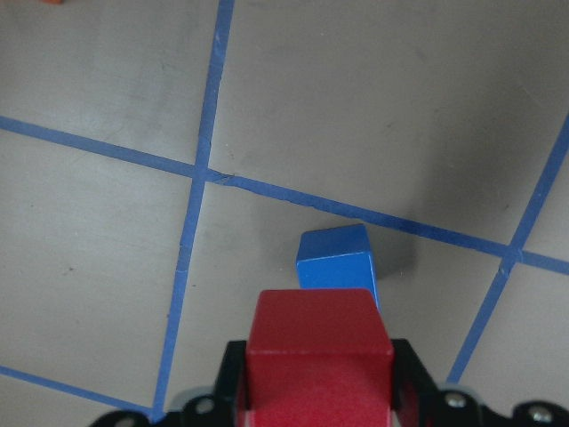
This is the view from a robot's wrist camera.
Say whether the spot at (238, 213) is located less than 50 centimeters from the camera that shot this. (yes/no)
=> Yes
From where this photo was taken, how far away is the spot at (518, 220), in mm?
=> About 291 millimeters from the camera.
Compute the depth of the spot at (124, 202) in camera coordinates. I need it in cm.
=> Somewhere near 32.0 centimeters.
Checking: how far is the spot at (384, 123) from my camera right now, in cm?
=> Estimated at 28.0 centimeters.
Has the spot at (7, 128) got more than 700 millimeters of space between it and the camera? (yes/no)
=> No
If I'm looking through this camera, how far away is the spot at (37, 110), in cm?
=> Around 30.3 centimeters.
